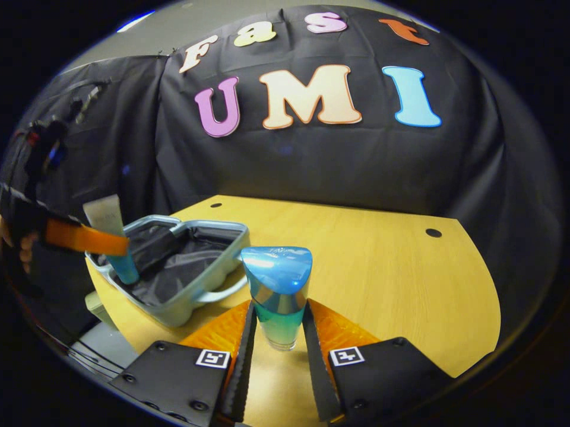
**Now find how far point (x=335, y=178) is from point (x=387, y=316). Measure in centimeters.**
56.4

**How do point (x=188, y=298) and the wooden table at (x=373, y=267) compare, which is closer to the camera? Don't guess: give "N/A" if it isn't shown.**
point (x=188, y=298)

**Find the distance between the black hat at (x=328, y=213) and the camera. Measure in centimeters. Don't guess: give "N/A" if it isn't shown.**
N/A

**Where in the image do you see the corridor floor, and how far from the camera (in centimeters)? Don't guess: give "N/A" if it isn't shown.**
N/A

